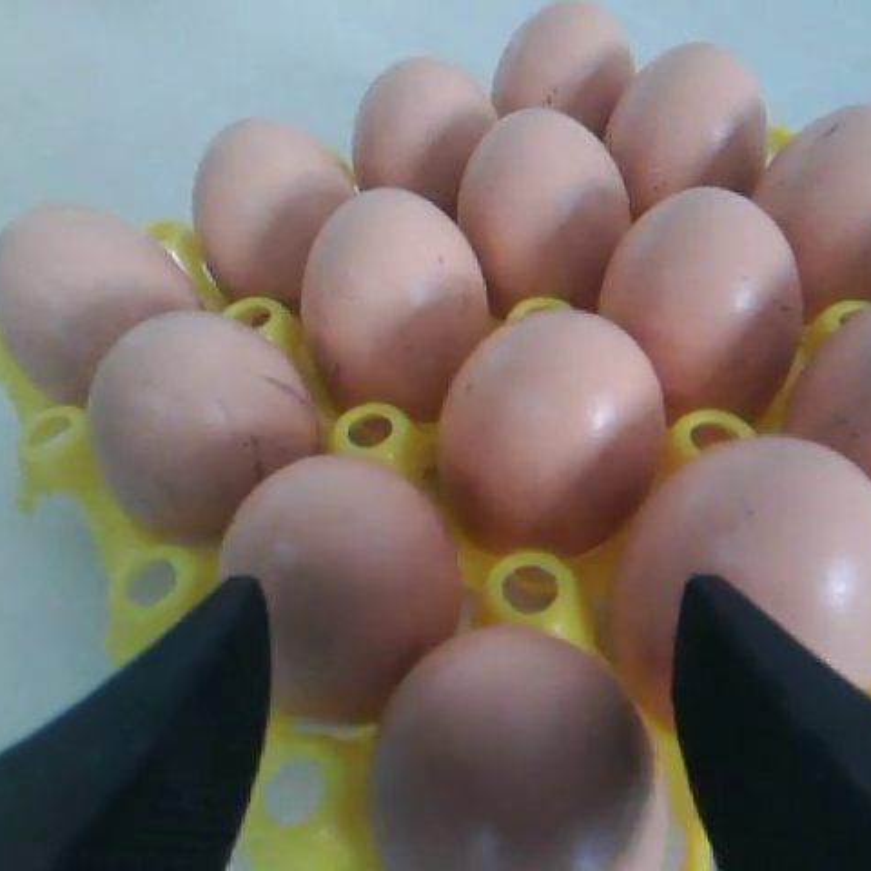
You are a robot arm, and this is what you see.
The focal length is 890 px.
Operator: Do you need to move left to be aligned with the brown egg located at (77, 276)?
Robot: Yep.
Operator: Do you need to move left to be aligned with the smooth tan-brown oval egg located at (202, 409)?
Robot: Yep.
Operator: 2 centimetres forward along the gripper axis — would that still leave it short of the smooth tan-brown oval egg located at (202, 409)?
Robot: Yep.
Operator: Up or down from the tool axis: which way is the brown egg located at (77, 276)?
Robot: Up.
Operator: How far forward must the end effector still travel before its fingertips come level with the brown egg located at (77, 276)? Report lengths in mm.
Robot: 93 millimetres.
